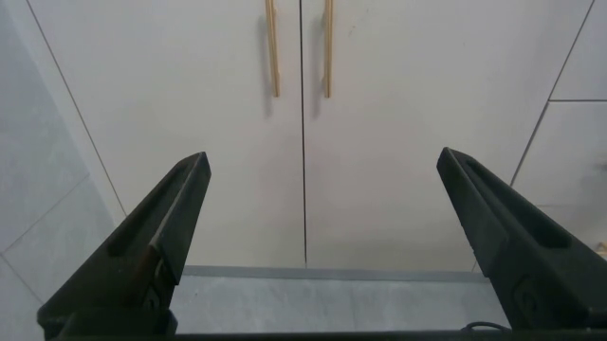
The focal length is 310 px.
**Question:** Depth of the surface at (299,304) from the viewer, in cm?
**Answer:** 77.4 centimeters

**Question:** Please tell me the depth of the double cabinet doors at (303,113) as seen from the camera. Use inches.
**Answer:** 19.8 inches

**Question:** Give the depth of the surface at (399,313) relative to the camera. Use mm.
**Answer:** 752 millimeters

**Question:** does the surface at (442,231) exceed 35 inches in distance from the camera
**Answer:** no

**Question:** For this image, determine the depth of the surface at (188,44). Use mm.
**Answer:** 446 millimeters

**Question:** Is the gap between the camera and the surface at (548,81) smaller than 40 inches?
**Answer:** yes

